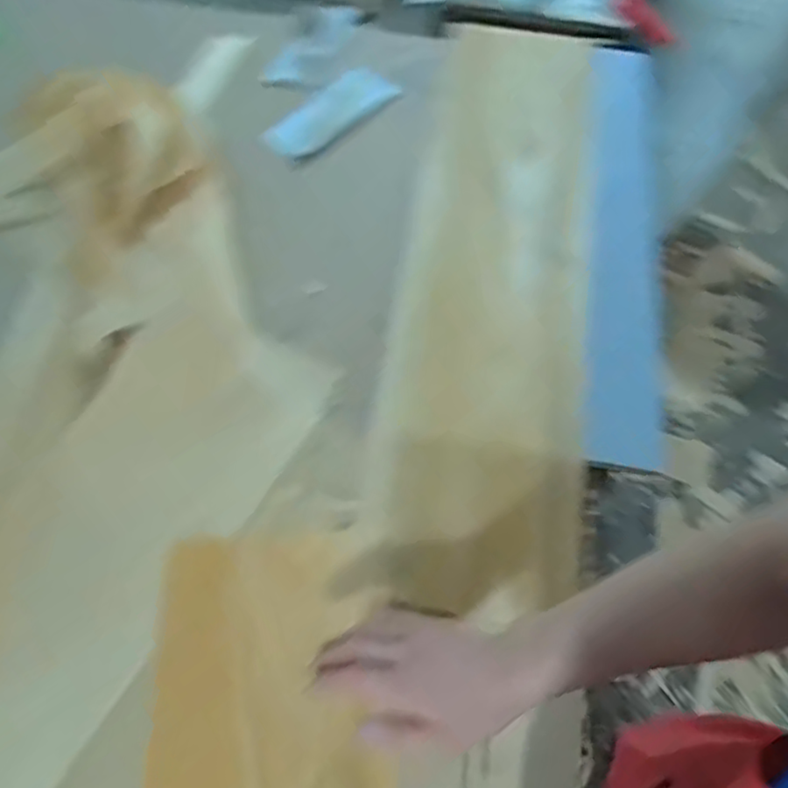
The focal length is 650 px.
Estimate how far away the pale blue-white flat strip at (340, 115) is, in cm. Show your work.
Edges: (275, 153), (383, 78)
Actual size ~ 21.4 cm
Size in the image = sqrt((383 - 275)**2 + (153 - 78)**2) = 131 px
Distance = focal length * actual size / size in the image = 650 * 21.4 / 131 = 106.2 cm
